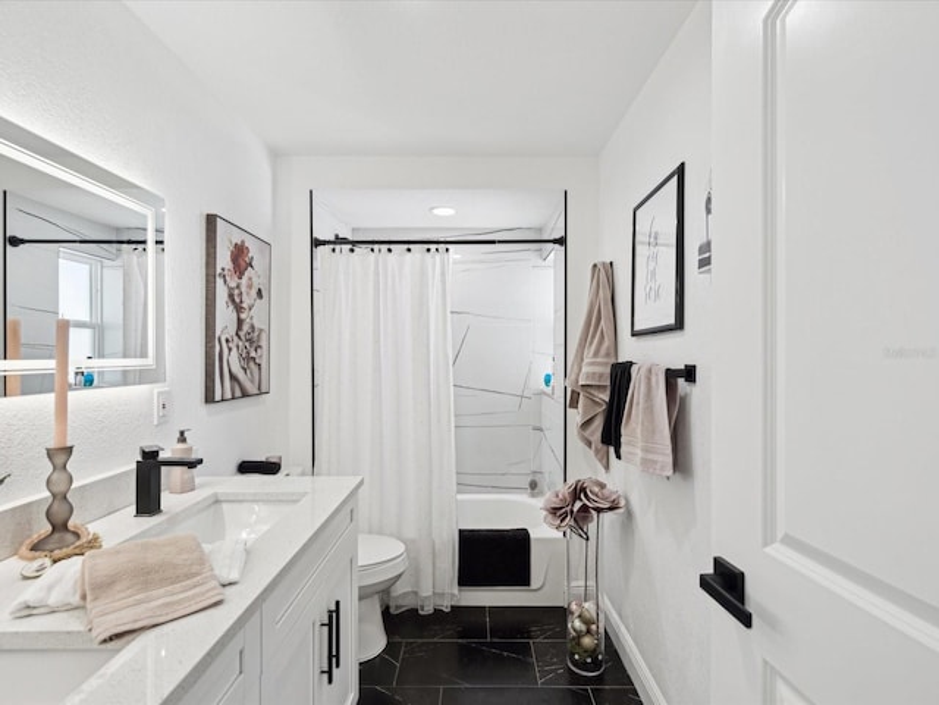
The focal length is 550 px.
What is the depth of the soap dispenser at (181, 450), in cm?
171.4
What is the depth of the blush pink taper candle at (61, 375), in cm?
120.9
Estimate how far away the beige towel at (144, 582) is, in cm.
92.7
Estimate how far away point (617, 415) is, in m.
2.074
